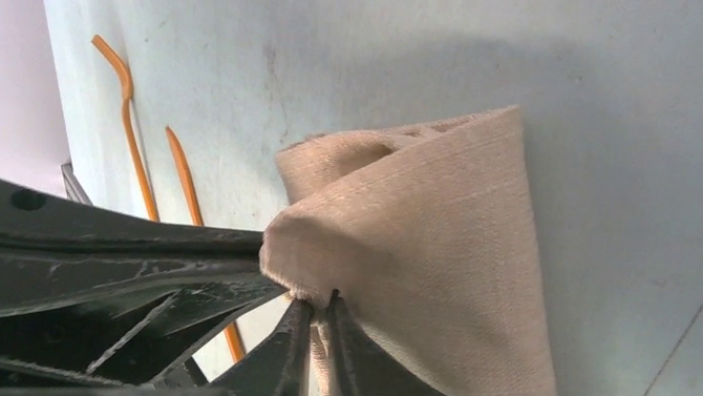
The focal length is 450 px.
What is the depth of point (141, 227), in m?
0.134
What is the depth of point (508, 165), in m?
0.108
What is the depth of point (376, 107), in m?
0.151
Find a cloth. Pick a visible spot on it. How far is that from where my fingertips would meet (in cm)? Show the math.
Where the fingertips would meet: at (318, 303), depth ≈ 14.9 cm
Cloth: at (404, 231), depth ≈ 12.0 cm
Forward = object depth - fingertip depth = 12.0 - 14.9 = -2.9 cm
Right of the fingertips ≈ 2.3 cm
Down from the fingertips ≈ -2.2 cm
Straight-line distance = √(forward² + right² + down²) = √((-2.9)² + 2.3² + (-2.2)²) = 4.3 cm
